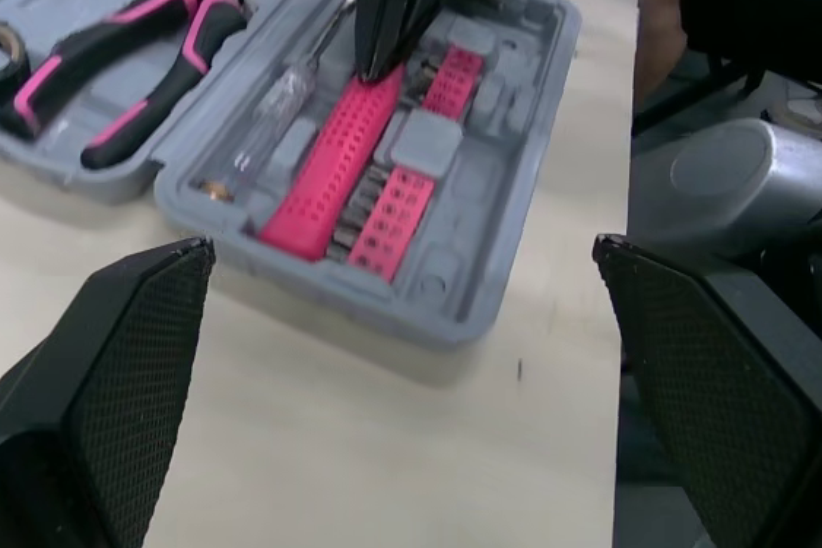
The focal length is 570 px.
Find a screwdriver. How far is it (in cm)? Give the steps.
Pixel: (278, 110)
Opposite edges: (273, 85), (303, 106)
Size in pixels = √((303 - 273)² + (106 - 85)²) = 37 px
True size ≈ 1.4 cm
Depth = focal length × true size / size in pixels = 570 × 1.4 / 37 = 21.6 cm
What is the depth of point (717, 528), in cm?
6.9
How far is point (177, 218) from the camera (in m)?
0.183
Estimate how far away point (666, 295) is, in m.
0.080
